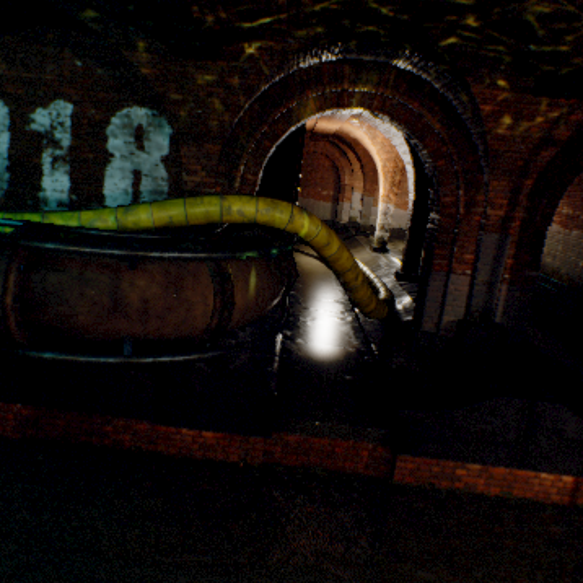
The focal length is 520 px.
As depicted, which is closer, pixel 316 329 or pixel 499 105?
pixel 499 105

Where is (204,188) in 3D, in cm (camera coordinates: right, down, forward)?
(-146, -174, 855)

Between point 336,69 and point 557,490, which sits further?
point 336,69

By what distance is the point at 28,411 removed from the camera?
7.30 m

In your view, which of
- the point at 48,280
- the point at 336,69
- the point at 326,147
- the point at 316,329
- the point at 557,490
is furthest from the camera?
the point at 326,147

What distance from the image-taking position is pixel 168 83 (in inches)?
302

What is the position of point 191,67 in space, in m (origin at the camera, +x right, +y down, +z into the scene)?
(-1.47, -3.28, 7.41)

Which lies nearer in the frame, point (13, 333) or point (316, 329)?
point (13, 333)

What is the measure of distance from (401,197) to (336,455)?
2310cm

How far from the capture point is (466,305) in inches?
362

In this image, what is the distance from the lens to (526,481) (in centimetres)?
747

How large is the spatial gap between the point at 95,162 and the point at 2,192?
1757 millimetres

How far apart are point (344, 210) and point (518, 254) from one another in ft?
65.7

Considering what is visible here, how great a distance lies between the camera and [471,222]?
28.8 feet

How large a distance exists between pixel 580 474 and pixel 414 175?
8368mm

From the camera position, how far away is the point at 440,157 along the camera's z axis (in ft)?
28.4

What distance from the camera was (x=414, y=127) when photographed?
8553 millimetres

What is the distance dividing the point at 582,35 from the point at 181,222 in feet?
16.8

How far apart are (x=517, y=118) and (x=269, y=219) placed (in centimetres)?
397

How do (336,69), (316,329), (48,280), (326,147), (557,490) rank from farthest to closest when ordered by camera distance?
(326,147)
(316,329)
(336,69)
(557,490)
(48,280)

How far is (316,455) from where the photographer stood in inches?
300

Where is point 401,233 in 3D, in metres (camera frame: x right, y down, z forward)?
(6.06, -3.31, 29.15)

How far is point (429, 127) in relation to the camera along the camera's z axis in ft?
28.0
